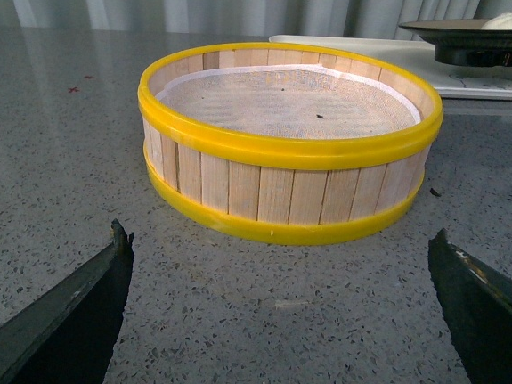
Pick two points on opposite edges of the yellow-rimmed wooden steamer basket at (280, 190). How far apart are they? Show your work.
True span ≈ 17.5 cm
Opposite edges: (144, 126), (424, 161)
Apparent span = √((424 - 144)² + (161 - 126)²) = 282 px
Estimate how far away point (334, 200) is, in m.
0.19
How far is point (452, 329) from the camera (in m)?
0.09
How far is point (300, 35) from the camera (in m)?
0.73
